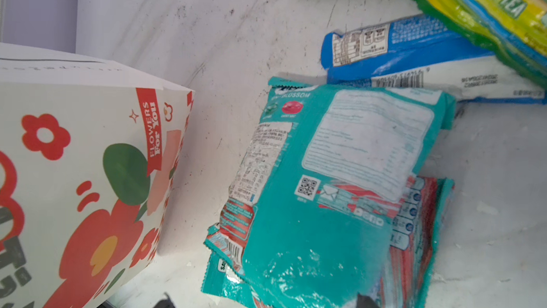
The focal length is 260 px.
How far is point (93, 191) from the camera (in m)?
0.193
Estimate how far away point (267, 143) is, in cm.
18.4
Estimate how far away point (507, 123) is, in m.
0.144
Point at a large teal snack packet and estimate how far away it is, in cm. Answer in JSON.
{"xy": [342, 142], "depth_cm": 15.3}
